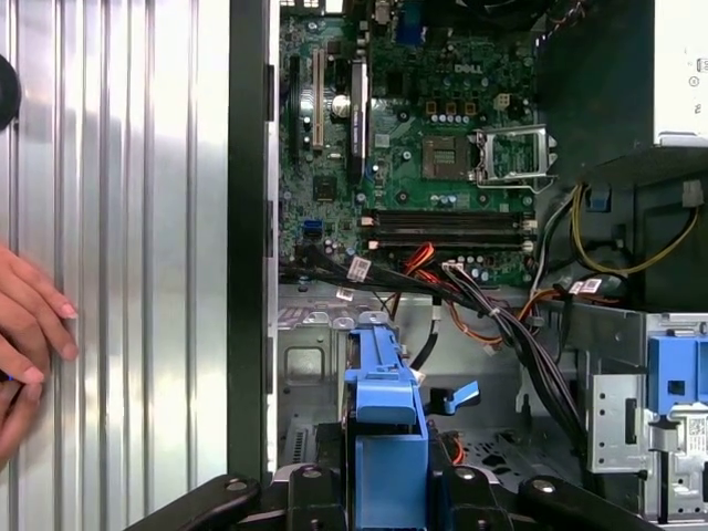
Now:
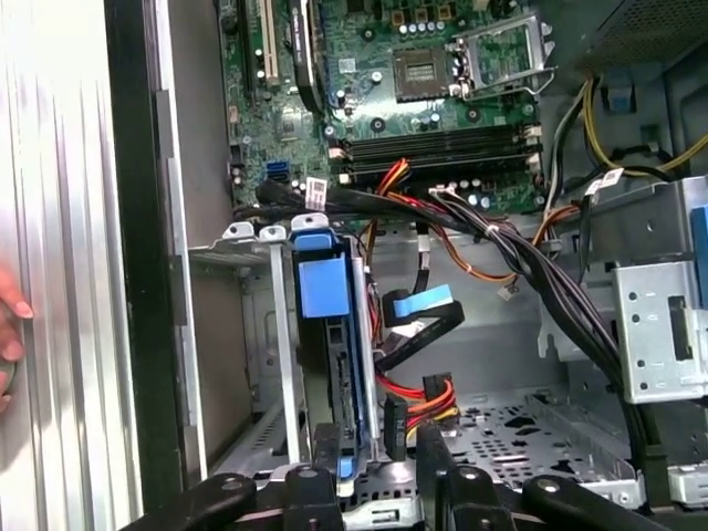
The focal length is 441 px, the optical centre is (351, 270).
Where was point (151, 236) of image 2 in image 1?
[251, 323]
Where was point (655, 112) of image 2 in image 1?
[624, 215]
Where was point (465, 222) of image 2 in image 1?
[472, 301]
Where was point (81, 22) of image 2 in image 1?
[134, 57]
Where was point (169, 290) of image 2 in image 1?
[261, 366]
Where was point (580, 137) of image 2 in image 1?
[565, 228]
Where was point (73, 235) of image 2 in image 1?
[110, 258]
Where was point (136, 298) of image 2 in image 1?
[235, 371]
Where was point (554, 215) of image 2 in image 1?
[539, 295]
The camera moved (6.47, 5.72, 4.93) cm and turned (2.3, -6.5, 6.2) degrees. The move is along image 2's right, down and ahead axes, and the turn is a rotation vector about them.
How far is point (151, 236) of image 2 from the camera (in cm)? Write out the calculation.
Same point in image 1: (251, 323)
Lens distortion: small
Corrected for the turn = (251, 323) rotated by (-2.3, 6.5, -6.2) degrees = (309, 348)
Disparity in x = 309 - 151 = 158 px
Pixels from centre = 309 - 351 = -42 px
Depth = (focal length * move right - pixels from centre * move ahead) / disparity = (441 * 6.47 - (-42) * 4.93) / 158 = (2853.27 - (-207.06)) / 158 = 3060.33 / 158 = 19.4 cm
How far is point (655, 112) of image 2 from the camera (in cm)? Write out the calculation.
Same point in image 1: (624, 215)
Lens distortion: small
Corrected for the turn = (624, 215) rotated by (-2.3, 6.5, -6.2) degrees = (689, 195)
Disparity in y = 195 - 112 = 83 px
Pixels from centre = 195 - 270 = -75 px
Depth = (focal length * move down - pixels from centre * move ahead) / disparity = (441 * 5.72 - (-75) * 4.93) / 83 = (2522.52 - (-369.75)) / 83 = 2892.27 / 83 = 34.8 cm
